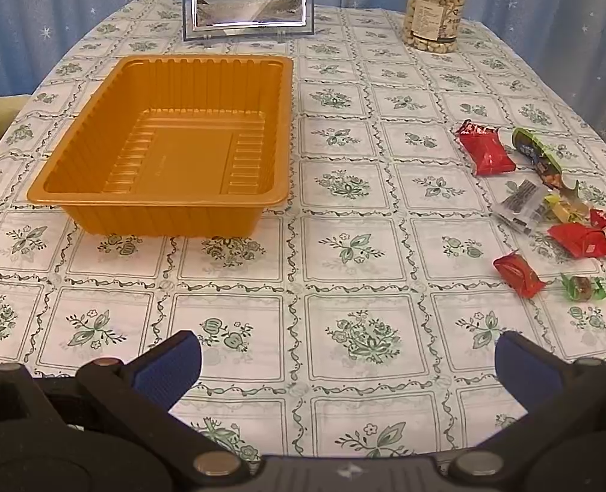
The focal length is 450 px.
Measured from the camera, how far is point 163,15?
0.766m

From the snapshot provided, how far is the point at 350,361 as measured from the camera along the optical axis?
308 mm

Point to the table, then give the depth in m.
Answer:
(360,267), 0.369 m

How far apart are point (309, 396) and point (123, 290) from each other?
16.8 cm

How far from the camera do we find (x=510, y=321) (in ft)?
1.096

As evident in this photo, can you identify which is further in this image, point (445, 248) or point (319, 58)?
point (319, 58)

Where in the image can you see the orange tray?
(162, 146)

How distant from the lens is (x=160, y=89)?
0.509 m

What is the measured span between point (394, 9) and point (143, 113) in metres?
0.696

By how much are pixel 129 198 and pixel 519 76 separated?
65.2cm

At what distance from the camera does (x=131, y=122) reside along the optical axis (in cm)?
49.1

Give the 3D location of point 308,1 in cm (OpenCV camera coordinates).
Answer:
(0.1, -40.8, 67.4)

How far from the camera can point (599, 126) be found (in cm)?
121.4

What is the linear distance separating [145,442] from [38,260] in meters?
0.352

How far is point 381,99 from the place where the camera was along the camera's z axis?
1.873ft

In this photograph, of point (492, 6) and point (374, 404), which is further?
point (492, 6)

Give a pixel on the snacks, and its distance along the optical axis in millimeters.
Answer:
(546, 211), 416 millimeters

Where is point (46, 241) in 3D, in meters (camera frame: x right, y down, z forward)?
(-0.237, -0.002, 0.366)

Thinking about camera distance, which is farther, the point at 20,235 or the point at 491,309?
the point at 20,235

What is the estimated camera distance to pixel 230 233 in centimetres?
37.2
